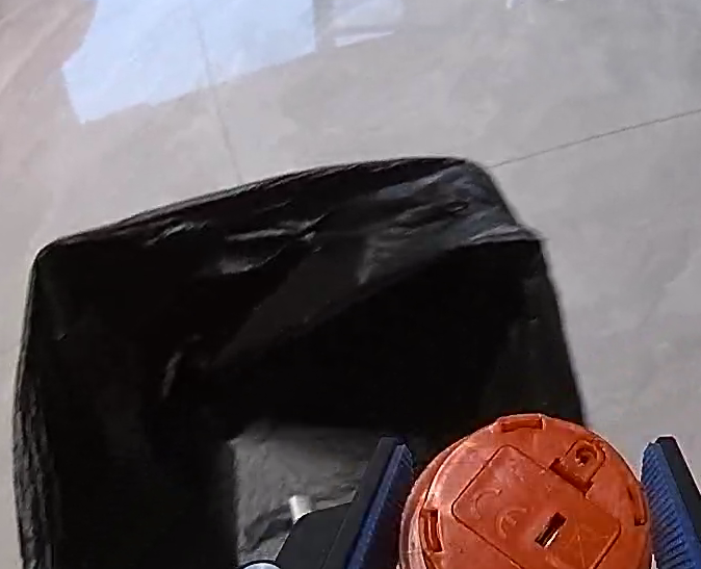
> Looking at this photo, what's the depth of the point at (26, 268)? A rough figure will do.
~67 centimeters
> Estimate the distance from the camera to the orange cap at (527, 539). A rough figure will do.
~8 centimeters
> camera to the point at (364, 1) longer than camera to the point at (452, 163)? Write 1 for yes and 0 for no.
1
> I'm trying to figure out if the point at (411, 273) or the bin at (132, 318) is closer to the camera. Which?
the point at (411, 273)
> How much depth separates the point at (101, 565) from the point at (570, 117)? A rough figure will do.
~38 centimeters
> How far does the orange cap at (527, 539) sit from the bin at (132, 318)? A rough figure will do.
~41 centimeters
